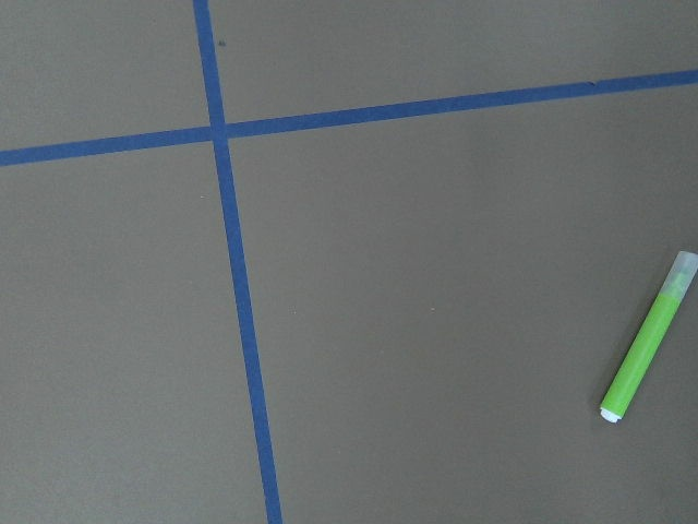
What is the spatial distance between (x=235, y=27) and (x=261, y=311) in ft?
0.643

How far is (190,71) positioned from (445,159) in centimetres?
18.6

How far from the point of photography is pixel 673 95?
369mm

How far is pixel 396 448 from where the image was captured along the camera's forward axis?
14.31 inches

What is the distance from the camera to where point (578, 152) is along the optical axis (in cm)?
36.6

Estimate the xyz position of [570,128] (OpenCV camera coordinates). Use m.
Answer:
(0.160, -0.098, 0.365)

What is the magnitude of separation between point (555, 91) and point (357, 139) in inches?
5.81

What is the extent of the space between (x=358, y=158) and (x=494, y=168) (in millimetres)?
98

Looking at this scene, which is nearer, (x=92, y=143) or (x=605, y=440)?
(x=92, y=143)

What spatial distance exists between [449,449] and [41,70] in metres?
0.385

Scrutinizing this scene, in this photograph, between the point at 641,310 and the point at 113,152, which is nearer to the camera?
the point at 113,152

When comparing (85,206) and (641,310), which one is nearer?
(85,206)

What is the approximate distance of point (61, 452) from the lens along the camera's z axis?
348mm

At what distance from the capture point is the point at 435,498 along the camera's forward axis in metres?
0.367

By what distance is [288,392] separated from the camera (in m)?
0.357

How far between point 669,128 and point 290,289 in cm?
30.0

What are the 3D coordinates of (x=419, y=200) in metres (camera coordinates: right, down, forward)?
(0.050, -0.045, 0.359)

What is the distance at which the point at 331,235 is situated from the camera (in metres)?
0.355

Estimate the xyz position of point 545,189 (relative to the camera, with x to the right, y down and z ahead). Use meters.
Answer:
(0.142, -0.054, 0.365)

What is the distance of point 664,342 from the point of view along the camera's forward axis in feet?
1.229

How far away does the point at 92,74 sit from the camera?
0.341m
